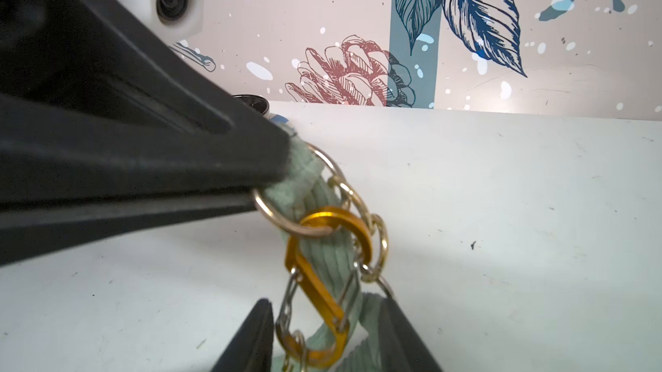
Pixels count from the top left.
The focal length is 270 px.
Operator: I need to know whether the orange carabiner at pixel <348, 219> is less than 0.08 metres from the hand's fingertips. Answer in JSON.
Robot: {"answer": true}
